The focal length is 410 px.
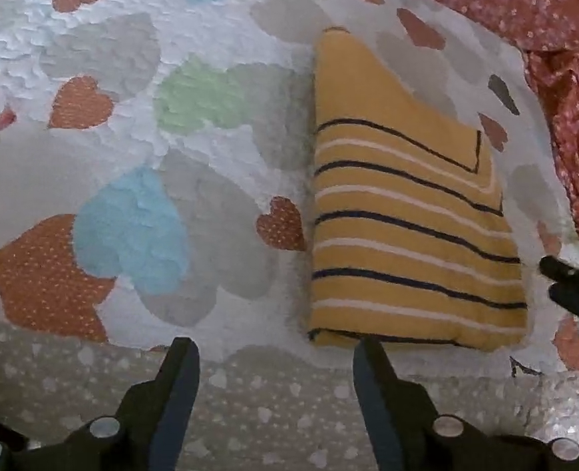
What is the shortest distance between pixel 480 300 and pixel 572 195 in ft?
1.26

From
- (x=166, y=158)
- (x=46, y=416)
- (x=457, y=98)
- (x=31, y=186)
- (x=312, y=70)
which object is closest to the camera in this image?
(x=46, y=416)

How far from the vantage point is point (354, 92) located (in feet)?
1.10

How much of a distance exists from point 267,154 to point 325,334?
0.526 ft

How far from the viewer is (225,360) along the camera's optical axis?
0.892 feet

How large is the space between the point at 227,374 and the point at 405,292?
137 mm

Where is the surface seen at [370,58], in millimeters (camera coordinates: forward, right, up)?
(377, 82, 177)

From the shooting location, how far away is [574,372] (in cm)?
38.8

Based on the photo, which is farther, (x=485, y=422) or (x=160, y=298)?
(x=485, y=422)

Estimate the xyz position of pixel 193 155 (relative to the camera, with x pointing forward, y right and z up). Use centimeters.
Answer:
(32.0, -7.7, 6.5)

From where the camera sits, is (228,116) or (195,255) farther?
(228,116)

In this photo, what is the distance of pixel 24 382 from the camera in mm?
217

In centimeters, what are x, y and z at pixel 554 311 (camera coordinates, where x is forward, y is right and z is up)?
(41.8, 32.3, -9.1)

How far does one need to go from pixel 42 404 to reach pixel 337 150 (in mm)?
284

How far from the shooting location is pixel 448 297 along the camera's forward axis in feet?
0.97

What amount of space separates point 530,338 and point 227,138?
0.38 m

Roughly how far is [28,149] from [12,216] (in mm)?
58

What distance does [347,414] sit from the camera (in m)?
0.29

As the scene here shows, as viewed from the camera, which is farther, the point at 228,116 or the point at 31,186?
the point at 228,116

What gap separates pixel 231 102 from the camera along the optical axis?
35.5 cm

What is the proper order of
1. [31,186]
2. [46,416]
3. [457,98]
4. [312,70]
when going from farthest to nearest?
[457,98]
[312,70]
[31,186]
[46,416]

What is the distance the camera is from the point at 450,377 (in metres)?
0.33

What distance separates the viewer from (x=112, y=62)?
1.092ft
